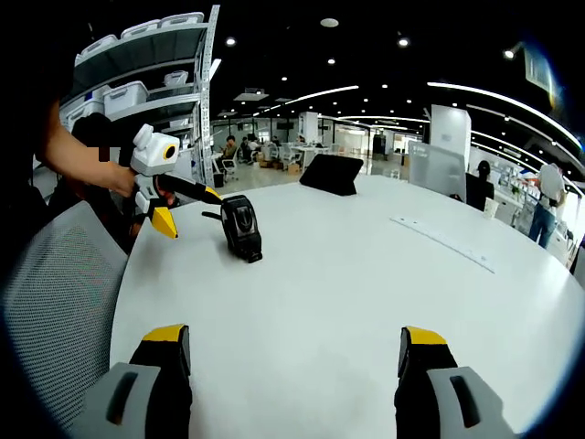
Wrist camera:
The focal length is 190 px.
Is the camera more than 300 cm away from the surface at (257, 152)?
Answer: Yes.
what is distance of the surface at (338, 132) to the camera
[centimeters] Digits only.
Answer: 505.6
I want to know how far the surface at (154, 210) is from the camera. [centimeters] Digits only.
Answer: 19.3
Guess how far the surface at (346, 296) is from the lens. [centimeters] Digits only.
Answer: 21.1
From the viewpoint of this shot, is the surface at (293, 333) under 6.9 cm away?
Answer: No.
